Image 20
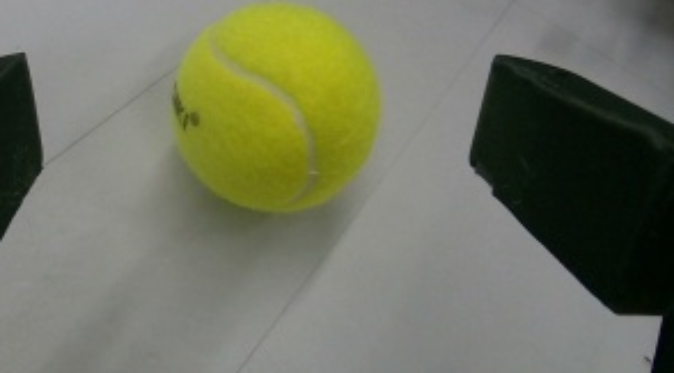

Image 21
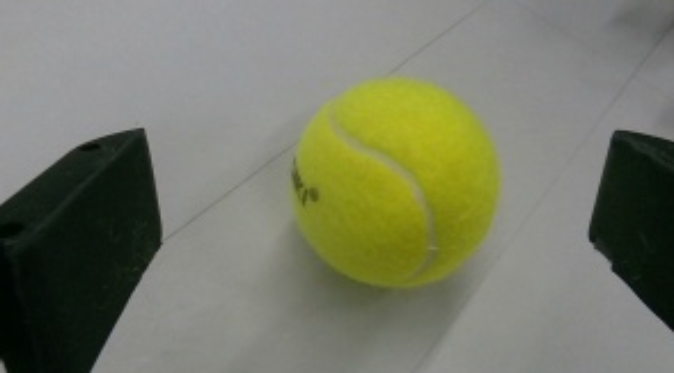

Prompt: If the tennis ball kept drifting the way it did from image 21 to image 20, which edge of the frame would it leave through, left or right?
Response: left

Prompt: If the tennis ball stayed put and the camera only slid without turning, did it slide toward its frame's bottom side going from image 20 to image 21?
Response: no

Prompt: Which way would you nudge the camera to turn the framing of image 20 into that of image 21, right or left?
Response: left

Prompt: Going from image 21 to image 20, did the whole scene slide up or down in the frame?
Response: up

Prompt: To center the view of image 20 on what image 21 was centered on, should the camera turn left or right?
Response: left

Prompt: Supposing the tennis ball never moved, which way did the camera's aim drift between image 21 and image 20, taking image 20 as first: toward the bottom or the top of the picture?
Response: the top

